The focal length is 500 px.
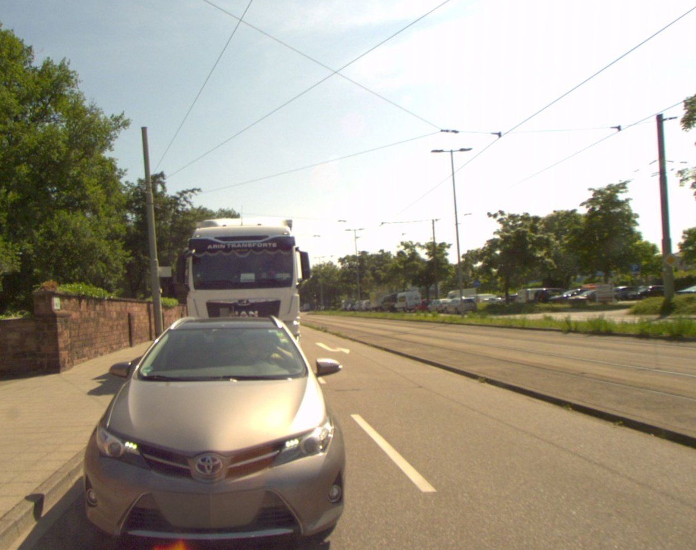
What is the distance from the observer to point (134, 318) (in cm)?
1921

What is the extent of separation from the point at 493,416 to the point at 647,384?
11.3 feet

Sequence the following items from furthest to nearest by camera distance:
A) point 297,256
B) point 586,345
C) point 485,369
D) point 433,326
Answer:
point 433,326 > point 586,345 > point 485,369 > point 297,256

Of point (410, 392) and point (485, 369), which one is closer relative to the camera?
point (410, 392)

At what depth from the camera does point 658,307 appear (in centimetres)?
2992

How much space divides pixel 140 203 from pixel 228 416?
35.6 m

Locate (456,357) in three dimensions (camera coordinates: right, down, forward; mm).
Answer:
(2790, 2333, 14551)

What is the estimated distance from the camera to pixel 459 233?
103 ft

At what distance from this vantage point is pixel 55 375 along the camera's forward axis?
1114 centimetres

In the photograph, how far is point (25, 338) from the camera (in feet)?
37.3

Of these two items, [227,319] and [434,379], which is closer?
[227,319]

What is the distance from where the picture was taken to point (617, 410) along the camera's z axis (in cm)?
774

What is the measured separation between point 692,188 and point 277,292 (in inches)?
846

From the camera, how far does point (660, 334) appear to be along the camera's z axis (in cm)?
1587

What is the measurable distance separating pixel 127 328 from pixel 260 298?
10.5m

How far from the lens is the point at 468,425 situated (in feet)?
23.5

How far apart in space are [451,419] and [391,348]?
10177 millimetres

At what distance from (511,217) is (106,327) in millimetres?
40236

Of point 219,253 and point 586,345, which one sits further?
point 586,345

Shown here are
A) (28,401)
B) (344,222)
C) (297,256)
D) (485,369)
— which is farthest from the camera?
(344,222)

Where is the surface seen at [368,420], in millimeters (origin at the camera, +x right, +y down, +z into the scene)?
(212, 2111, 7274)

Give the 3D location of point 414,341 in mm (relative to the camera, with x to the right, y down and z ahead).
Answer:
(2313, 2657, 20240)

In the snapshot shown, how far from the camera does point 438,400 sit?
29.5 feet
